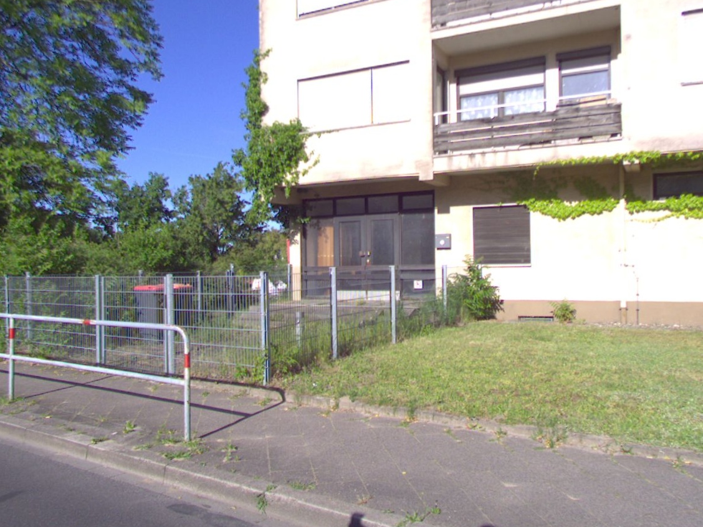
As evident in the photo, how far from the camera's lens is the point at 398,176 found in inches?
556

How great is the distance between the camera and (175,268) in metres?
15.8

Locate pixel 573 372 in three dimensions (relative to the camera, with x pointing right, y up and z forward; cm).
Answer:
(257, -123, 724)

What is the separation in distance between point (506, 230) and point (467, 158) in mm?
2093

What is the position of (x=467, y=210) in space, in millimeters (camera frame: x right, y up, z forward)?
(2750, 1214, 14764)

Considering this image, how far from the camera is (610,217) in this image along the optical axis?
528 inches

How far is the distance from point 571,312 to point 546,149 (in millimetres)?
3488

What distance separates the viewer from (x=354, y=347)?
8998 mm

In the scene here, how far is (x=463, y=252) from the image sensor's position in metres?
14.8

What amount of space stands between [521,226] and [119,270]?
344 inches

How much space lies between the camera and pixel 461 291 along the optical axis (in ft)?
44.4

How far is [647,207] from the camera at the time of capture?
42.9 feet

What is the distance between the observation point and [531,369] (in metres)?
7.46

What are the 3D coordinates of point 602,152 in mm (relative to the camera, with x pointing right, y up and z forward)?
(4911, 2109, 12230)

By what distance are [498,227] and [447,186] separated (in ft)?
4.95

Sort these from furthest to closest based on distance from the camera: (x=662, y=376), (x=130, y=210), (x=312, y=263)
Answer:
(x=130, y=210)
(x=312, y=263)
(x=662, y=376)

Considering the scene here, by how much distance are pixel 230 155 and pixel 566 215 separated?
8287 mm

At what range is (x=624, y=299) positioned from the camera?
43.3ft

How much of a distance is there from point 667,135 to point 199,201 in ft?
129

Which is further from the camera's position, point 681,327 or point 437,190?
point 437,190

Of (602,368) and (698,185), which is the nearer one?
(602,368)

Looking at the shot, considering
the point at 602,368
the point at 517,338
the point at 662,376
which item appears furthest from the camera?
the point at 517,338

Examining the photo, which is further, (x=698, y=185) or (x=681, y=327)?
(x=698, y=185)
